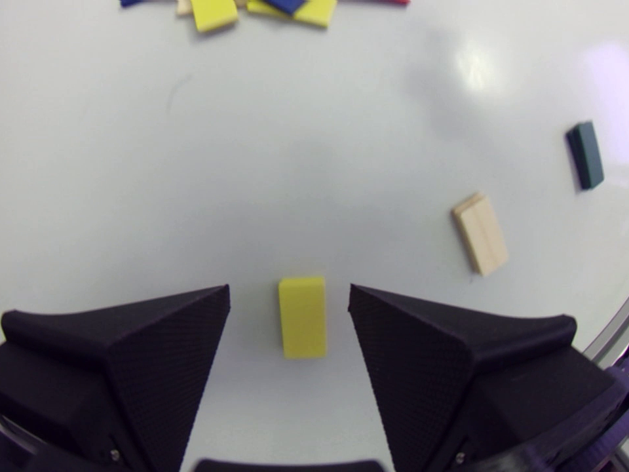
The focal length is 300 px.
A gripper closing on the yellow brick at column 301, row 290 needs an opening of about 21 mm.
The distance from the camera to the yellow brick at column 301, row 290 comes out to 133 mm.
